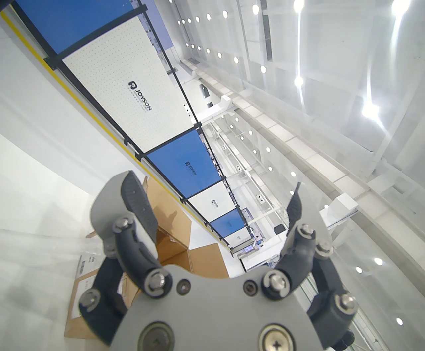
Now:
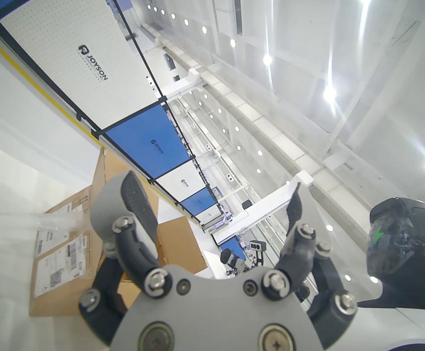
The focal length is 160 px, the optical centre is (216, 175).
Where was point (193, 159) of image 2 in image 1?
[224, 179]
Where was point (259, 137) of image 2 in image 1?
[292, 158]
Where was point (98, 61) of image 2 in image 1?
[144, 95]
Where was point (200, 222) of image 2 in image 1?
[229, 244]
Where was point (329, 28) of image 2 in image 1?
[362, 46]
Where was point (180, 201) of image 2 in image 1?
[209, 222]
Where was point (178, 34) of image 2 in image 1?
[212, 66]
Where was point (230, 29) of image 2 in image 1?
[260, 57]
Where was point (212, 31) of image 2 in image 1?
[244, 60]
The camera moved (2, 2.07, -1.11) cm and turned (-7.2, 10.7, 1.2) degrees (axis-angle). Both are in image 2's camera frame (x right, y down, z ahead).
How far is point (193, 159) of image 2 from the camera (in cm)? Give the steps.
Match in image 1: (224, 179)
Lens distortion: small
Without the rotation = (224, 179) rotated by (7.2, -10.7, -1.2) degrees = (194, 159)
Shift in x = 194 - 193 = 1 px, too small to triangulate
Depth ~ 360.7 cm
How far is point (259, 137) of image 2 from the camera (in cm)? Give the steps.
Match in image 1: (292, 158)
Lens distortion: small
Without the rotation = (292, 158) rotated by (7.2, -10.7, -1.2) degrees = (259, 138)
Shift in y = 138 - 137 = 1 px, too small to triangulate
Depth ~ 684.9 cm
